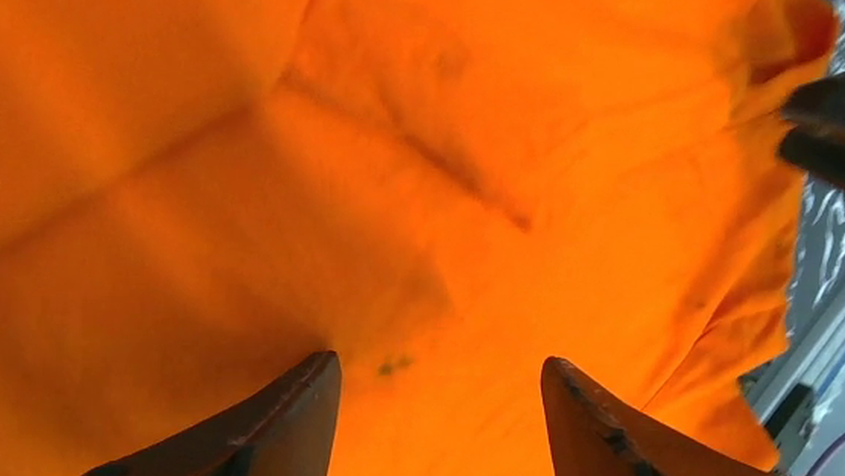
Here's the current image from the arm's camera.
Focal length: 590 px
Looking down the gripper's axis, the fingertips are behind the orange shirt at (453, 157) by 4.6 cm.
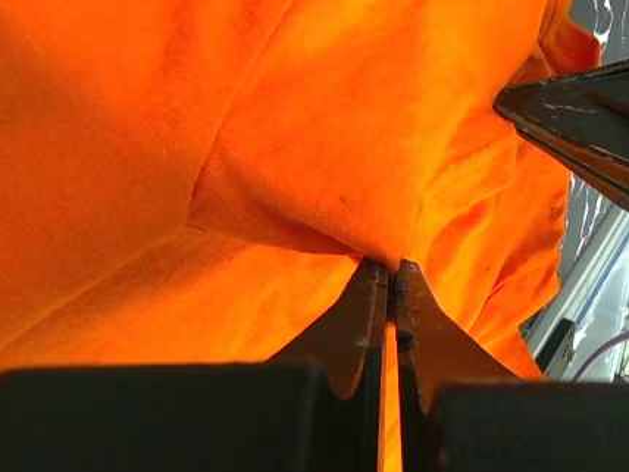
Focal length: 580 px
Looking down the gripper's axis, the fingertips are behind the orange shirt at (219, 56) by 1.2 cm.
